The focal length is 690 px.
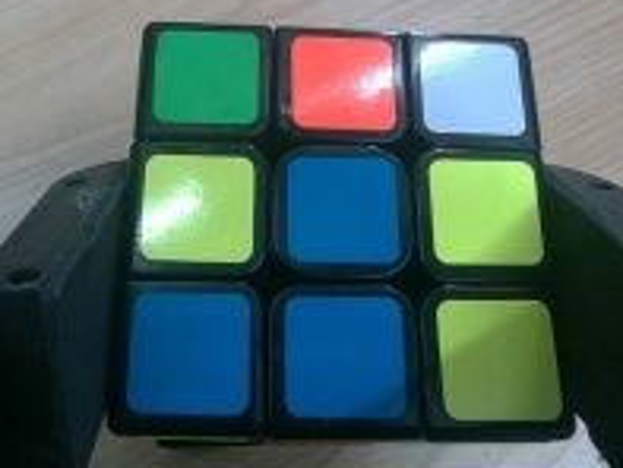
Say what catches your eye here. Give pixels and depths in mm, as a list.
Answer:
- black-framed puzzle cube (339, 235): 87 mm

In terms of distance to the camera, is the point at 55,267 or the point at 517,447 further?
the point at 517,447

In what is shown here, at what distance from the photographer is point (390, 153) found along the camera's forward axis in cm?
9.2

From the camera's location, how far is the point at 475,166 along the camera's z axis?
0.093m

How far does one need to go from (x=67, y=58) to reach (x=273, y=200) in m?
0.090

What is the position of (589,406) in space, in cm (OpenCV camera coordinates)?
(3.2, 2.0, 8.4)

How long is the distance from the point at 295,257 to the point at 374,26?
9.9cm

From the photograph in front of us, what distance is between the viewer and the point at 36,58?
15.2 centimetres

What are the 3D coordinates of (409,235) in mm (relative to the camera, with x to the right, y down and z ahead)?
(12, 0, 89)

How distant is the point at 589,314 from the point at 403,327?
0.071 feet

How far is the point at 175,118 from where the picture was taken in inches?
3.53

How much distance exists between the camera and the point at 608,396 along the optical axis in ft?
0.264

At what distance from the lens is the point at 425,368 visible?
8.4 cm

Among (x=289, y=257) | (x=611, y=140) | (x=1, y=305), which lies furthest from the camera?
(x=611, y=140)

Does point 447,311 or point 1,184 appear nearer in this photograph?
point 447,311

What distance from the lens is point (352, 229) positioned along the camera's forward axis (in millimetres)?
88

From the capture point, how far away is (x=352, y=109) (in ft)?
0.303

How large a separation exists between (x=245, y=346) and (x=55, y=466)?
24 mm
